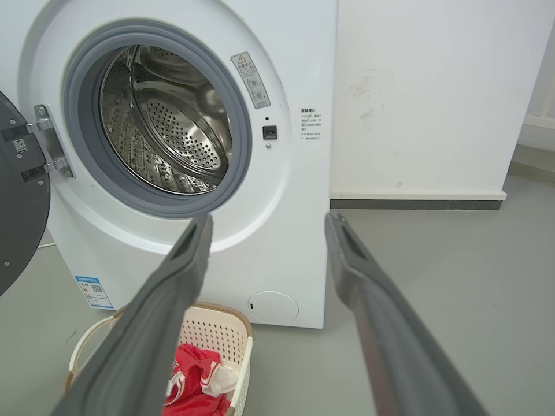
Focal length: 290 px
> What's the camera depth reading for pixel (262, 18)? [inches]
about 14.3 inches
> Next: pixel (409, 160) or pixel (255, 30), which is closer to the camera?
pixel (255, 30)
> Give the range difference of pixel (360, 169) relative to pixel (55, 84). [inches]
about 24.2 inches
> depth of pixel (230, 271)
[inches]
about 23.5 inches
> Determine the distance from pixel (255, 30) to pixel (262, 18). [inches]
about 0.7 inches
> What distance is pixel (267, 308) from the camera at? [inches]
about 25.5 inches
